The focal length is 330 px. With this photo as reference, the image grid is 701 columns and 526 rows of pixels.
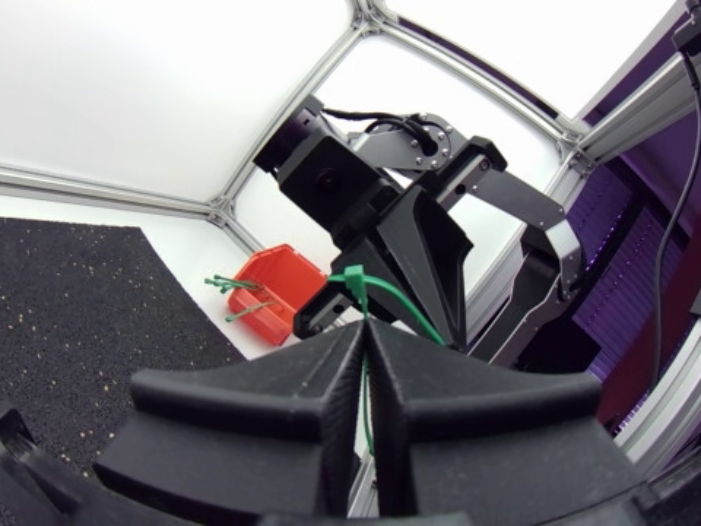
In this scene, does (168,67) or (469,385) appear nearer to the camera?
(469,385)

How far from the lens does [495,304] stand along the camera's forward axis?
0.731 metres

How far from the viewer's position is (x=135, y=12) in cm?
34.4

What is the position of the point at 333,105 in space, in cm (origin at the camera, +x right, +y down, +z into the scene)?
(-5.1, -44.0, 85.7)

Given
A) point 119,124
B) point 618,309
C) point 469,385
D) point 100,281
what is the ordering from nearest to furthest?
point 469,385 → point 100,281 → point 119,124 → point 618,309

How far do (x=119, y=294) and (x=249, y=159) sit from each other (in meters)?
0.609

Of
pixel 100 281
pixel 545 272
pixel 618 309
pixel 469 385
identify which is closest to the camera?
pixel 469 385

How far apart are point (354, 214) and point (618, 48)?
567 millimetres

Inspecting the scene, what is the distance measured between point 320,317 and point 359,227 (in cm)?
6.0

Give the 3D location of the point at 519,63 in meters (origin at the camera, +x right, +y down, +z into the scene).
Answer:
(0.385, -0.451, 0.585)

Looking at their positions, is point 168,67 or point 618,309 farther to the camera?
point 618,309

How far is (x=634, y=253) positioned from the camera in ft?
6.471

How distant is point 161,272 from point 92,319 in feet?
0.672

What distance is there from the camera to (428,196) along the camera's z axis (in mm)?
164

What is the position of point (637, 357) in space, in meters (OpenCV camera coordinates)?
(2.118, 0.763, 1.708)

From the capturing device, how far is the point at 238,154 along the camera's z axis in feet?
2.866

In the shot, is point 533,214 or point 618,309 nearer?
point 533,214

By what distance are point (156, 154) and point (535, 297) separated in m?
0.774

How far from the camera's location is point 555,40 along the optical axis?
0.433m

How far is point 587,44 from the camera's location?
14.86 inches

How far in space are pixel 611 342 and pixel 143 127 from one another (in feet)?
10.178

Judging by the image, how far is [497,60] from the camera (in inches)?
24.94

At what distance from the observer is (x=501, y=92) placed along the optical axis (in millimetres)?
711
